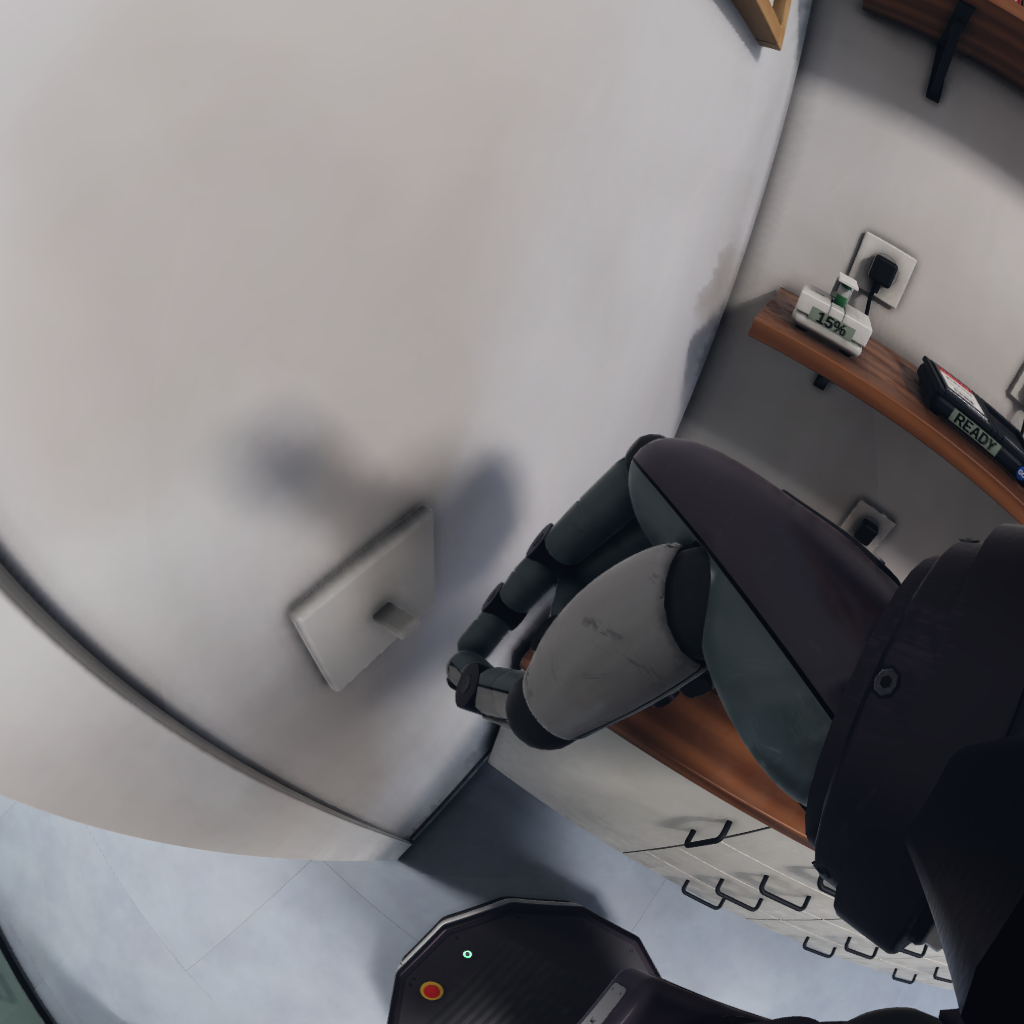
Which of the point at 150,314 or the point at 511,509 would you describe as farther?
the point at 511,509

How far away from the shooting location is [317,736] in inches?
10.07

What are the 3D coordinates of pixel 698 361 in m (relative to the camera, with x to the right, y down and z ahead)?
(0.291, -0.235, 0.661)

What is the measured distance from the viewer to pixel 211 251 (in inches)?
3.14

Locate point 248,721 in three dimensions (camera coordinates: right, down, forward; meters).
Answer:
(-0.127, 0.101, 0.185)

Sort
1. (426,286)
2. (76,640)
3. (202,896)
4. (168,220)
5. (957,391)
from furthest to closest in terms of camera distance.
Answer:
(202,896) > (957,391) > (426,286) > (76,640) > (168,220)

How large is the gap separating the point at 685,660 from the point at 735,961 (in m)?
1.564

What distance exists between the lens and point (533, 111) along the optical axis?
5.02 inches

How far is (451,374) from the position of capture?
0.187m

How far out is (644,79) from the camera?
15.8 cm

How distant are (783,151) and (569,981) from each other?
1526mm

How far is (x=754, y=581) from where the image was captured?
66 millimetres

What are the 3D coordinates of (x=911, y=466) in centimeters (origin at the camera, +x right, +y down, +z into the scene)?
(64.7, -7.4, 55.8)

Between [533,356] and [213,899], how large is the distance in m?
1.492

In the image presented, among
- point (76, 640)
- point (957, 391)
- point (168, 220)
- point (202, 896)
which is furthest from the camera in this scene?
point (202, 896)

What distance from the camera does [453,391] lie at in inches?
7.66

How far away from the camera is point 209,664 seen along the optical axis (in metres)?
0.147

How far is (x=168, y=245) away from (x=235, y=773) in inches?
8.61

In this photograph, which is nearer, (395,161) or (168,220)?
(168,220)

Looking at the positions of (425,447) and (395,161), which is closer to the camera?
(395,161)

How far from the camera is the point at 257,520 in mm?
138

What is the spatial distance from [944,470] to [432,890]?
4.723 feet

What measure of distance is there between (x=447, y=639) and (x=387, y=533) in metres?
0.183
